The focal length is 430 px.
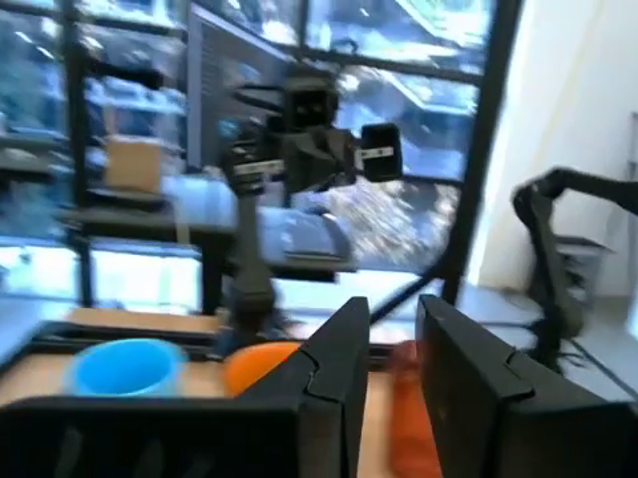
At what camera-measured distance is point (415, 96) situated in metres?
3.310

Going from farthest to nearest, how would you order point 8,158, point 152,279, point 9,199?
point 9,199, point 152,279, point 8,158

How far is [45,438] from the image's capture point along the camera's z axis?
3.7cm

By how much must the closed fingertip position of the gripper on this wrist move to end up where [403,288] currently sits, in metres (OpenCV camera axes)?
(0.157, 0.083, 0.774)

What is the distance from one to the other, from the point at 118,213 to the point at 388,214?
240.4cm

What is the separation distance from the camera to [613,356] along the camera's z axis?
2.516m

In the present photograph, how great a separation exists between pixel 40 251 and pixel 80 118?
2971 mm

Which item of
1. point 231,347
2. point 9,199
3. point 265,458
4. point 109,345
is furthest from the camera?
point 9,199

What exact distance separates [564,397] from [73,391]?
39.3 centimetres

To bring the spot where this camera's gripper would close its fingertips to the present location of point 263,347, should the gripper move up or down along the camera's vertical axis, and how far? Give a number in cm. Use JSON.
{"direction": "down", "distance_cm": 8.6}

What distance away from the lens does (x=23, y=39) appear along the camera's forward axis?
308.9 cm

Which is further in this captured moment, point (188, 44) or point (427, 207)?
point (427, 207)

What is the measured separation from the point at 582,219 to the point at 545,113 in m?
0.889

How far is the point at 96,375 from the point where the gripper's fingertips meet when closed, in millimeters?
376

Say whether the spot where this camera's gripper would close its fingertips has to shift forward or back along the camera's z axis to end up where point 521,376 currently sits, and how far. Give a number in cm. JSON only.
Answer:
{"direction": "back", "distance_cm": 4.5}

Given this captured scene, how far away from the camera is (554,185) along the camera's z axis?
0.782 m

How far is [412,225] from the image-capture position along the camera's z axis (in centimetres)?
338.4

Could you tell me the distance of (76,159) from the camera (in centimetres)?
116.9

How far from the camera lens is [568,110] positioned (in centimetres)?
288.3

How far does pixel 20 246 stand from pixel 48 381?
10.848 feet

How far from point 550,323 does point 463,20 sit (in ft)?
10.398

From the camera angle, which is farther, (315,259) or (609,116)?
(609,116)

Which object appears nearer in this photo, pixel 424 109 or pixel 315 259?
pixel 315 259

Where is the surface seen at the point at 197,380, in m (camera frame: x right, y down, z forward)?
(-0.207, 0.244, 0.755)

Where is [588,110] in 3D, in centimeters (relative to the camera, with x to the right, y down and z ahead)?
(190.0, -90.8, 287.6)

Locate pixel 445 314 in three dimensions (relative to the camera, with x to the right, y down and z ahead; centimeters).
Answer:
(2.8, 1.6, 9.2)

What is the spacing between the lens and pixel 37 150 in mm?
1955
